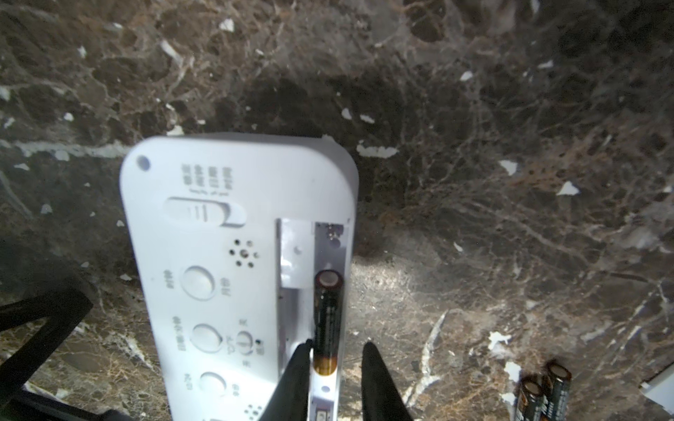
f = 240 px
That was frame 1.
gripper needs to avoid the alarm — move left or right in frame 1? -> right
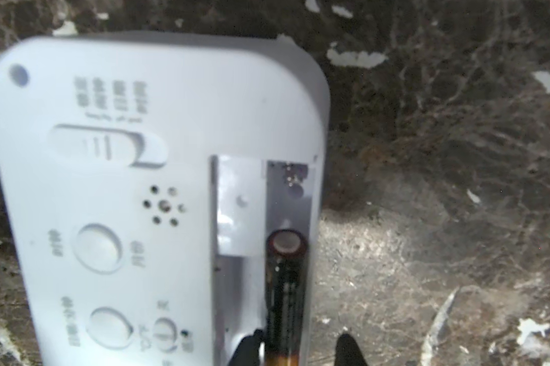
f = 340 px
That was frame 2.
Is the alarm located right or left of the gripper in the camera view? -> left
